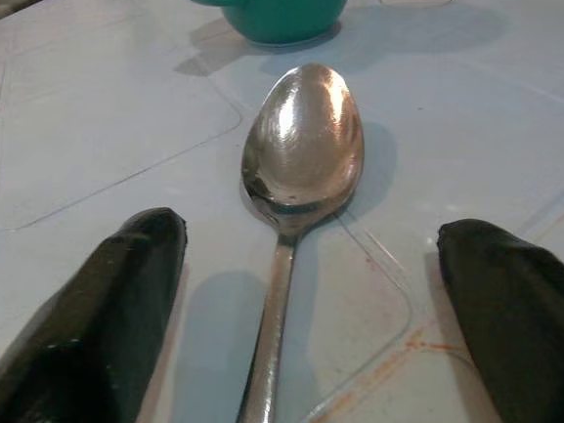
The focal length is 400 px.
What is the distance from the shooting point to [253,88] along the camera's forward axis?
19.3cm

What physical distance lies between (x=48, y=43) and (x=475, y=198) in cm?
31.8

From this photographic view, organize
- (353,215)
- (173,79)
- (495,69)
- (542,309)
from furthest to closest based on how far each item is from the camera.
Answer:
(173,79)
(495,69)
(353,215)
(542,309)

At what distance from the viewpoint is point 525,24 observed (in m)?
0.206

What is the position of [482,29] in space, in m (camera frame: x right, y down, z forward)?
(0.105, -0.096, 0.209)

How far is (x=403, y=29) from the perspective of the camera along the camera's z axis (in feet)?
0.732

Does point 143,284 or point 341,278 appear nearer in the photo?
point 143,284

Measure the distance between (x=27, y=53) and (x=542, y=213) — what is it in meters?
0.332

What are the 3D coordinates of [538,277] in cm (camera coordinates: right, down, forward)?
(4.4, 1.1, 6.9)

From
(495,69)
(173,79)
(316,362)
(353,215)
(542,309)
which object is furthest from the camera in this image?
(173,79)

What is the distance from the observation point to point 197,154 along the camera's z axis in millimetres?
158

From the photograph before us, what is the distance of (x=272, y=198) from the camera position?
122mm

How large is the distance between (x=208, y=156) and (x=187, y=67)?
0.087 meters

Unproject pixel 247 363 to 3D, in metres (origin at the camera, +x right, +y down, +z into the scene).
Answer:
(-0.008, 0.035, 0.092)

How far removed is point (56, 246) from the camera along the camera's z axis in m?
0.127

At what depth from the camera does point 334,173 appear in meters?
0.124

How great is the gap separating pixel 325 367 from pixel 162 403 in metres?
0.037

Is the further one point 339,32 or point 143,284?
point 339,32

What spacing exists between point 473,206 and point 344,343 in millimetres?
61

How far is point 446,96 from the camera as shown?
0.551 feet

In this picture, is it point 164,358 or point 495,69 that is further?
point 495,69

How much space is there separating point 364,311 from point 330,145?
0.176 feet

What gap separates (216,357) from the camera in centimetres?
9.4
